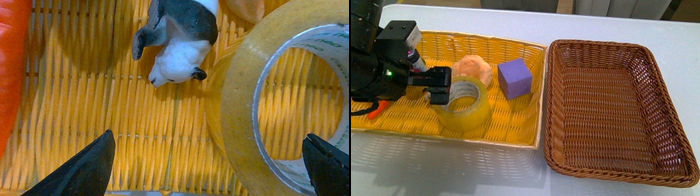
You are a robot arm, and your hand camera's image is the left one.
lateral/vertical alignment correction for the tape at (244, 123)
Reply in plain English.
In its own frame, the gripper should go toward the tape at (244, 123) by 17 mm right and 5 mm up.
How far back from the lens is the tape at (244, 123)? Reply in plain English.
Measured from the camera, the tape at (244, 123) is 104 mm away.
